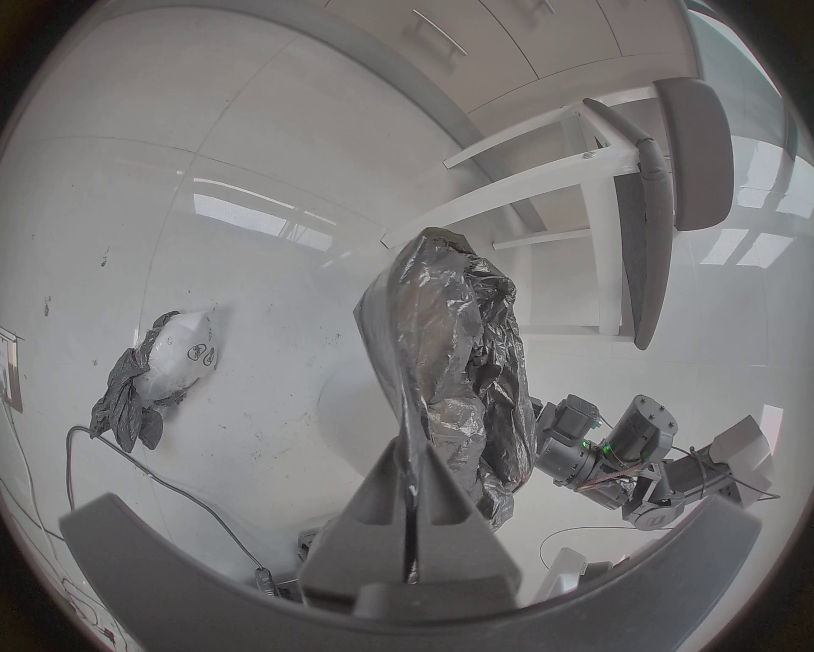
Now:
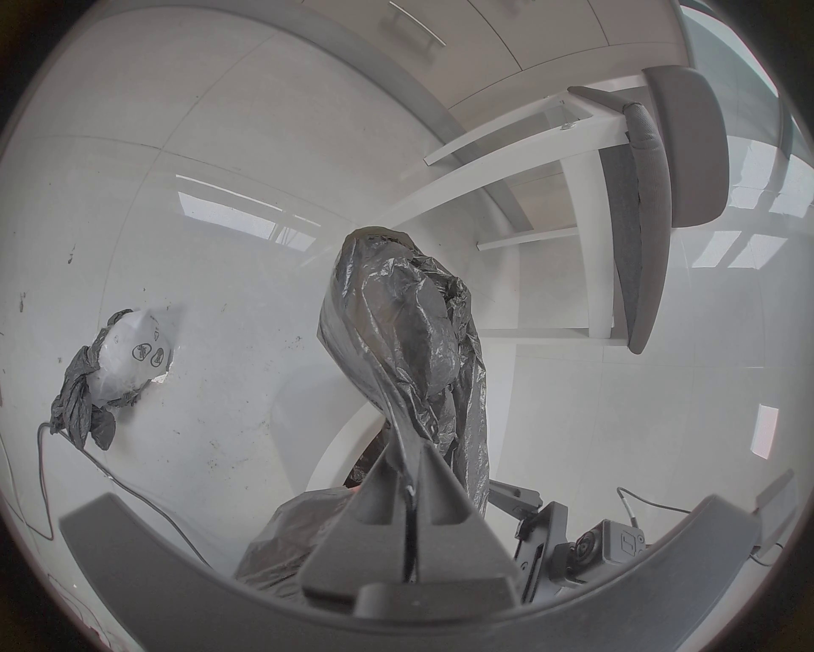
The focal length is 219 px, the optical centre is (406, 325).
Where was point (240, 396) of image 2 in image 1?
[285, 390]
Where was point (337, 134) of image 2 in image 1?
[364, 141]
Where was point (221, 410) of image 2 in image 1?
[266, 403]
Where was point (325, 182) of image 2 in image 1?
[357, 188]
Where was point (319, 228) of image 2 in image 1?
[354, 232]
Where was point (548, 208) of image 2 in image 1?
[561, 208]
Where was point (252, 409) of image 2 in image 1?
[295, 401]
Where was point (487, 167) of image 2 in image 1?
[517, 186]
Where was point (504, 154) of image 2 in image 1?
[532, 176]
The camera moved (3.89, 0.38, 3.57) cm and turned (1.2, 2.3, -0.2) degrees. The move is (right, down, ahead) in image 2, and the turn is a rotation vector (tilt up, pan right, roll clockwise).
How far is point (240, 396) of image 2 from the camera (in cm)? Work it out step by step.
In image 1: (285, 390)
Lens distortion: too large to triangulate
Depth ≈ 26.1 cm
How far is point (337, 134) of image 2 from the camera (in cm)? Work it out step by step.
In image 1: (364, 141)
Lens distortion: too large to triangulate
Depth ≈ 34.9 cm
